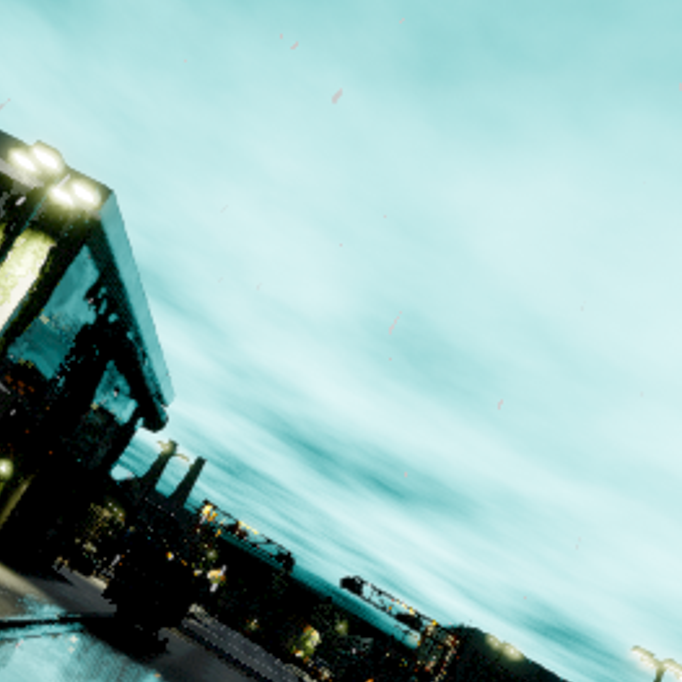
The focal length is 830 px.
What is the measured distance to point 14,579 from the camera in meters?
26.3

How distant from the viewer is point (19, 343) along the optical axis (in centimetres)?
2341

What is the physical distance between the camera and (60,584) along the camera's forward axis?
1345 inches

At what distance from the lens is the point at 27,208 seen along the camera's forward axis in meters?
19.7

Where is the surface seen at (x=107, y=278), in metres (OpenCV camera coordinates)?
(-7.87, -2.01, 26.62)

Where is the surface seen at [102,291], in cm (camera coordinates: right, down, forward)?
(-845, -167, 2793)

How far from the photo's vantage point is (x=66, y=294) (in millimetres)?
24984

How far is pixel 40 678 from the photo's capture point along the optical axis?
1609 cm

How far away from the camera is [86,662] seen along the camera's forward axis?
69.8 ft

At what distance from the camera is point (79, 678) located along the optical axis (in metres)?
18.6

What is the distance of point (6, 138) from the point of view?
21759 mm
